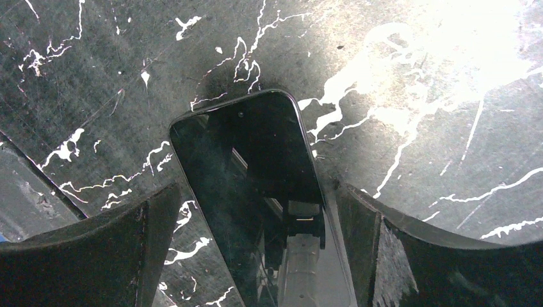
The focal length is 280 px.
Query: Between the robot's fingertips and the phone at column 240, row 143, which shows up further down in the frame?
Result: The robot's fingertips
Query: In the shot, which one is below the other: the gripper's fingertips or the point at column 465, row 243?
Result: The point at column 465, row 243
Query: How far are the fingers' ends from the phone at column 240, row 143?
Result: Roughly 0.026 m
